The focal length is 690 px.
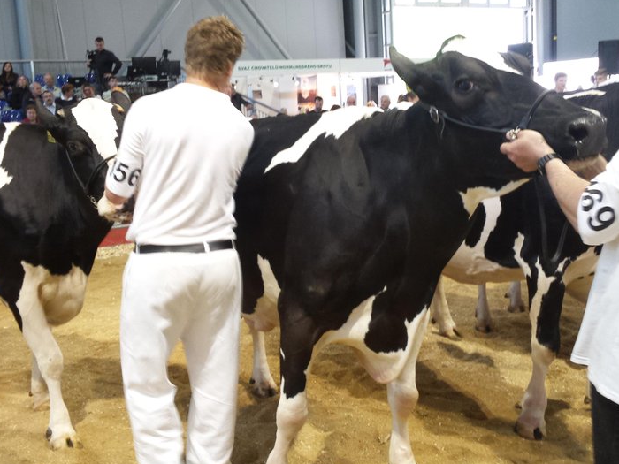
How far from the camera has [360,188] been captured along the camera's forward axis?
9.33ft

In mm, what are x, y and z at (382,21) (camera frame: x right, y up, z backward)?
(2025, 5834, -18945)

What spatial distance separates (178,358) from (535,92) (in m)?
3.48

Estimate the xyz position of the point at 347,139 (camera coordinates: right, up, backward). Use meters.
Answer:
(0.17, 0.41, -3.03)

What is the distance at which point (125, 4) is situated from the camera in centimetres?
1655

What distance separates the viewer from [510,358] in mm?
4877

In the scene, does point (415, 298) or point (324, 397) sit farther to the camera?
point (324, 397)

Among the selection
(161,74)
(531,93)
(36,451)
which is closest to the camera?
(531,93)

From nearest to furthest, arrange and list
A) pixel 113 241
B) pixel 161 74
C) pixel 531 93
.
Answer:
1. pixel 531 93
2. pixel 113 241
3. pixel 161 74

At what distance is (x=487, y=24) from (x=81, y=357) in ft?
59.5

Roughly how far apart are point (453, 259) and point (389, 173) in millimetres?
1594

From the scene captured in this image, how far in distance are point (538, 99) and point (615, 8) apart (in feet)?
73.3

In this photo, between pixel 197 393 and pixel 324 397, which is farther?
pixel 324 397

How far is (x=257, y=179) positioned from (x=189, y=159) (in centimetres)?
77

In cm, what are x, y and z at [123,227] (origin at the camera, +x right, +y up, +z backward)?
(-243, 6, -916)

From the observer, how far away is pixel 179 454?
8.70ft

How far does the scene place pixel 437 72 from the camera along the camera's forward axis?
2.58 metres

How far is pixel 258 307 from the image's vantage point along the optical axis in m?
3.48

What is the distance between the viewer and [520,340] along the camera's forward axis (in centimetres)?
527

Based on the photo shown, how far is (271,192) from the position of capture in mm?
3126

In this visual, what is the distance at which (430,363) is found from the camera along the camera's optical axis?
488 centimetres

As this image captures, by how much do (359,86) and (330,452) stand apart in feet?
44.3

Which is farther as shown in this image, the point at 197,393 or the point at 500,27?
the point at 500,27
